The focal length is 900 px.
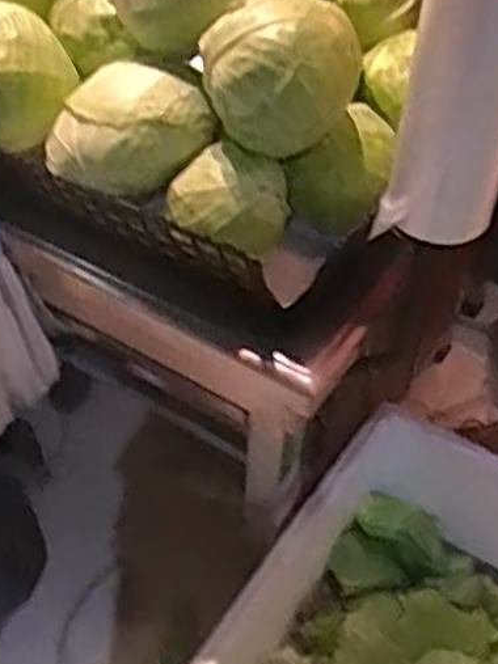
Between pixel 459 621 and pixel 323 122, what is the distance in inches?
32.72

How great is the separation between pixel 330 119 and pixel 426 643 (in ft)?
2.785

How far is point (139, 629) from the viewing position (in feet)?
4.998

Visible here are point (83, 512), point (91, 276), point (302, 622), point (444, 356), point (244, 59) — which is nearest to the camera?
point (244, 59)

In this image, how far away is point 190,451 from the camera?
1630mm

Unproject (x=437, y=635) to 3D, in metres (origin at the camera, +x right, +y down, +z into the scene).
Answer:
(0.280, 0.455, 1.366)

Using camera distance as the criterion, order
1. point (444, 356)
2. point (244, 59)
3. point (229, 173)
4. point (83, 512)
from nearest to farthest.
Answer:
point (244, 59), point (229, 173), point (83, 512), point (444, 356)

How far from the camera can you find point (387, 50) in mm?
1013

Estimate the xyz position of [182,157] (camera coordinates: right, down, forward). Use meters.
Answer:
(-0.070, -0.183, 0.945)

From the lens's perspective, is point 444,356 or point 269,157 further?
point 444,356

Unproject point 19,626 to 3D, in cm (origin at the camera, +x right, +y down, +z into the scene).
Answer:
(-39.8, 51.0, 155.7)

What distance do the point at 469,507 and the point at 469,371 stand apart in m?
0.440

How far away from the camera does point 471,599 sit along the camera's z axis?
4.665 ft

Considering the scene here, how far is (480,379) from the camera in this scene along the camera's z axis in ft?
6.195

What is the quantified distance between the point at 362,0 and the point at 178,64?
0.789 feet

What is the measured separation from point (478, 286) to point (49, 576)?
1.052 meters

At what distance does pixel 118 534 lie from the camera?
5.288ft

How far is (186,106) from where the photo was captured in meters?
0.899

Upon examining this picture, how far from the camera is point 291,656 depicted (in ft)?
4.696

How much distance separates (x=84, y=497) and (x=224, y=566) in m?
0.301

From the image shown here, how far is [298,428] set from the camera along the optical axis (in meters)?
1.253

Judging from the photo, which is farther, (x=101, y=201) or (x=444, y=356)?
(x=444, y=356)

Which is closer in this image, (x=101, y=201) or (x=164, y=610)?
(x=101, y=201)
